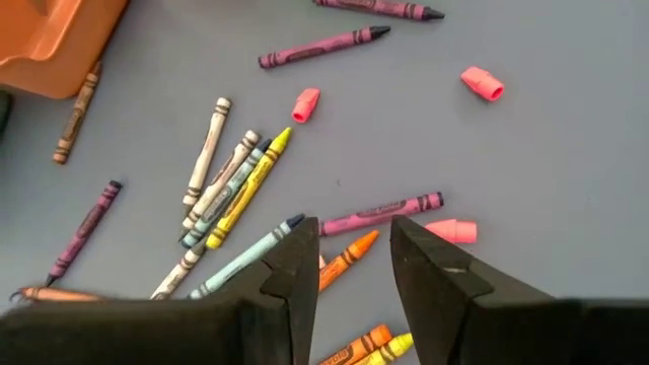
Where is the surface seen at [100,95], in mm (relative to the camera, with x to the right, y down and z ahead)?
(-189, -73, 278)

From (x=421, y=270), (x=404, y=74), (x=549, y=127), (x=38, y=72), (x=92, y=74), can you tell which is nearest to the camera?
(x=421, y=270)

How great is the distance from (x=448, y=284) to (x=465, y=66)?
0.550 feet

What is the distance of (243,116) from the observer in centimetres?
23.1

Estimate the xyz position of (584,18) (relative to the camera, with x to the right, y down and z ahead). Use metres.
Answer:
(0.146, -0.091, 0.182)

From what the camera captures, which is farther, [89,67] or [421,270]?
[89,67]

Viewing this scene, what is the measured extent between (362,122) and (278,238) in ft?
0.289

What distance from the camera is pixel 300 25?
0.773 feet

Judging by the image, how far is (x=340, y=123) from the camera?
21.0 cm

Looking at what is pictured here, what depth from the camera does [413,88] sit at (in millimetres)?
201

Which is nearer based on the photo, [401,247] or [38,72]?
[401,247]

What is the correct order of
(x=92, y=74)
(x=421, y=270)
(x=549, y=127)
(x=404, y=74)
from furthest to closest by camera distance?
(x=92, y=74), (x=404, y=74), (x=549, y=127), (x=421, y=270)

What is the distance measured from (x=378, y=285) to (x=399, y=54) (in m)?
0.142

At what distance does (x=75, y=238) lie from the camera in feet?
0.793

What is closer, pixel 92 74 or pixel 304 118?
pixel 304 118

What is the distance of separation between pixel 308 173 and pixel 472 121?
3.96 inches

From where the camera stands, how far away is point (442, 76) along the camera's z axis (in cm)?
19.8

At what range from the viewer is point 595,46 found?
0.582 feet

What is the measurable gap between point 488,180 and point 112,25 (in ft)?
1.055

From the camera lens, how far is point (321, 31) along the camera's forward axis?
0.229 meters

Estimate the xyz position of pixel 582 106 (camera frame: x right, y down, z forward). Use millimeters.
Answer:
(137, -39, 173)

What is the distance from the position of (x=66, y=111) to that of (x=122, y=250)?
147mm

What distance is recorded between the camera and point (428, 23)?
0.208 m
